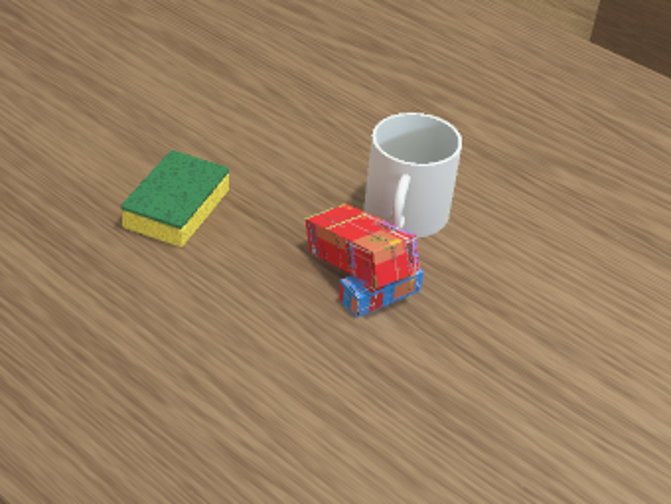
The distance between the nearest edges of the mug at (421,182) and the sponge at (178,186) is 14.6 cm.
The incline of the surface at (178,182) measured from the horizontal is 0°.
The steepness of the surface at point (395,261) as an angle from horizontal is 71°.
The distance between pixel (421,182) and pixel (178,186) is 25.1 cm.
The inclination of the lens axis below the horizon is 40°.
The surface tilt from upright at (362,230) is 71°.
